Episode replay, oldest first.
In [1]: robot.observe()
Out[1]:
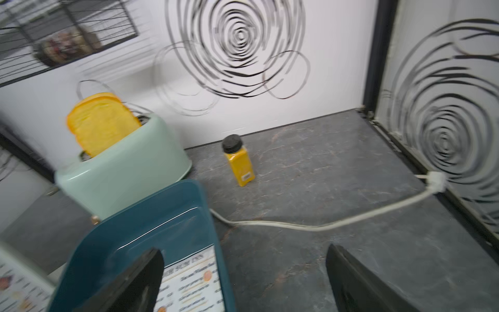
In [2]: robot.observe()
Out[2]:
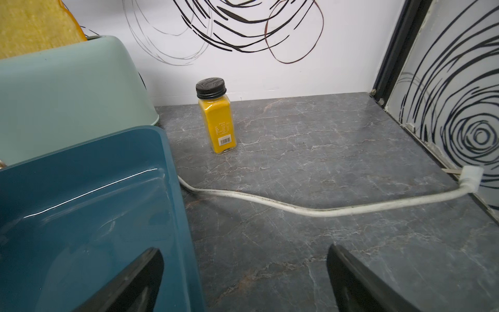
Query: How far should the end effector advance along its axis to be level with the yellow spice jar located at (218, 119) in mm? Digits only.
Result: 196
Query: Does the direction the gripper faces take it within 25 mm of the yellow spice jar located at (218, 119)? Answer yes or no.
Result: no
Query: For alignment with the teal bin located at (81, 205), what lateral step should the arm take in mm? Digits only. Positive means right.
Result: -233
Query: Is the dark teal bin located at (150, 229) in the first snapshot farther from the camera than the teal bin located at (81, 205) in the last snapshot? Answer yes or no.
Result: yes
